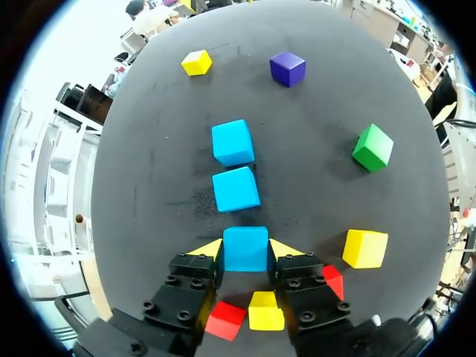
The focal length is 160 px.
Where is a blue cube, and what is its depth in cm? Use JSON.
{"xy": [230, 137], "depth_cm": 12.6}
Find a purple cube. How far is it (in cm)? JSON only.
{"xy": [288, 67], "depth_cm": 12.9}
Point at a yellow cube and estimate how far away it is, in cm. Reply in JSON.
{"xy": [364, 251], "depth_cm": 8.8}
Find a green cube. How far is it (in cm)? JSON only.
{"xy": [372, 150], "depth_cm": 9.9}
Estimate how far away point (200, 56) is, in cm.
16.2
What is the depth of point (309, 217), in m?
0.130
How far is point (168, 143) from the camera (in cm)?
17.7
